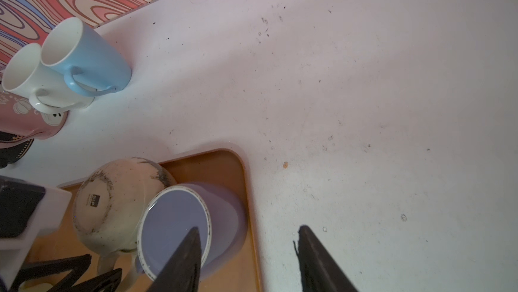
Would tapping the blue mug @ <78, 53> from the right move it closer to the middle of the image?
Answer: no
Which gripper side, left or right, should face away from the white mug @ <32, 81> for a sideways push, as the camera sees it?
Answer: right
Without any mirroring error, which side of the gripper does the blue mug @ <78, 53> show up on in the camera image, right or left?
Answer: left
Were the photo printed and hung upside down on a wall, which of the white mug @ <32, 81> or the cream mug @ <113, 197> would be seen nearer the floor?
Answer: the white mug
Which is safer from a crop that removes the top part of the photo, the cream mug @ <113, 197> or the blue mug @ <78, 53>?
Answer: the cream mug
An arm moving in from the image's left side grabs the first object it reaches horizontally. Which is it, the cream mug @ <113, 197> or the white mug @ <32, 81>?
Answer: the white mug
